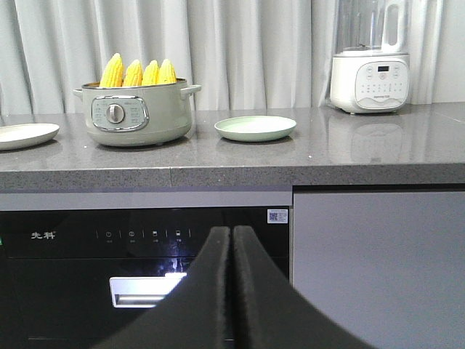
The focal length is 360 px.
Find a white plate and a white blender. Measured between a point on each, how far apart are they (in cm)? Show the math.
White plate: pixel (256, 123), depth: about 99.6 cm
White blender: pixel (370, 75), depth: about 104.8 cm
Offset across the image: about 36.3 cm
Depth offset = 104.8 - 99.6 = 5.2 cm
Total distance = sqrt(offset across the image^2 + depth offset^2) = sqrt(36.3^2 + 5.2^2) = 36.7 cm
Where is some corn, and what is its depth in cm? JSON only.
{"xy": [112, 76], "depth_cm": 87.0}
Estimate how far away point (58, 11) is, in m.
1.192
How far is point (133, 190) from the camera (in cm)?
68.7
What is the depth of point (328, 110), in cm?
123.1
